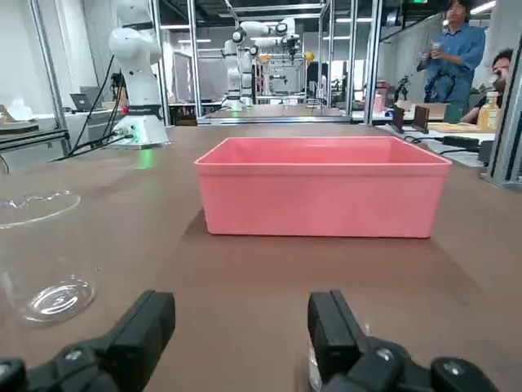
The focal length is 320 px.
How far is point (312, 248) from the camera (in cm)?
39.3
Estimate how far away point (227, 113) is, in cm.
271.6
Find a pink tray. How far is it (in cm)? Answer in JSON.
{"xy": [339, 187], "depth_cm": 39.1}
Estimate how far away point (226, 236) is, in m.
0.431
